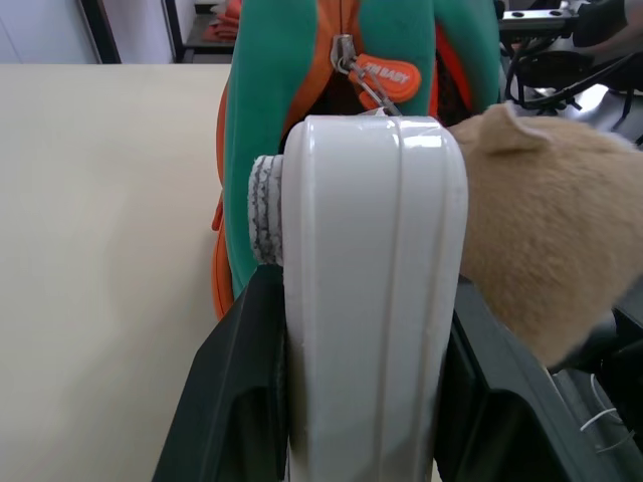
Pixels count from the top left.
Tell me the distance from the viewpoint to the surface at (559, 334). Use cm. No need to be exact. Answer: 11 centimetres
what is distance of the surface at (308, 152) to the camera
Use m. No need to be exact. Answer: 0.06 metres
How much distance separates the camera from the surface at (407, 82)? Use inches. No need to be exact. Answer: 5 inches
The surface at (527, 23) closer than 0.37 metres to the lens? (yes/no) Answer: Yes
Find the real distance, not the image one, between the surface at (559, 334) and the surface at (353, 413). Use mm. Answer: 74 millimetres
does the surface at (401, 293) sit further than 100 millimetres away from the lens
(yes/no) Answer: No
